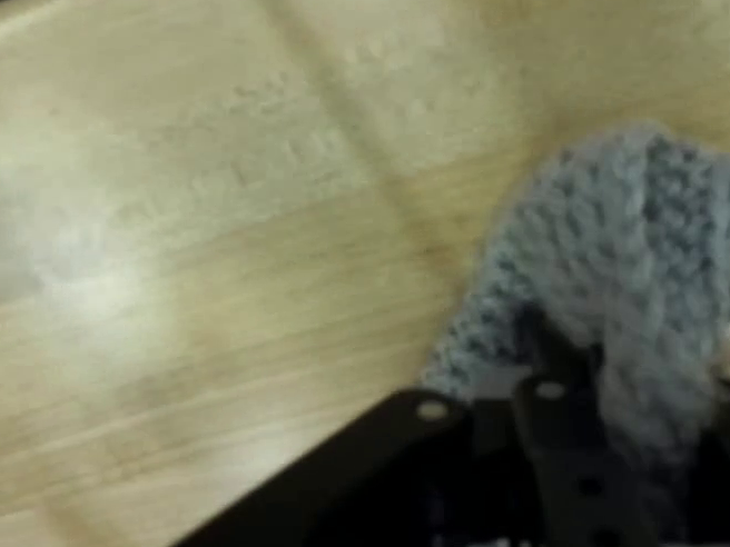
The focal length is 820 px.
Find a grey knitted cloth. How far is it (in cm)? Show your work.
Pixel: (649, 227)
Edges: (487, 243), (720, 343)
Size in the image = sqrt((720 - 487)**2 + (343 - 243)**2) = 254 px
Physical size ~ 4.5 cm
Distance = focal length * physical size / size in the image = 820 * 4.5 / 254 = 14.5 cm
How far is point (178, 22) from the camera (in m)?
0.142
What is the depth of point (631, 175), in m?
0.131
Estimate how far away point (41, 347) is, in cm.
17.6
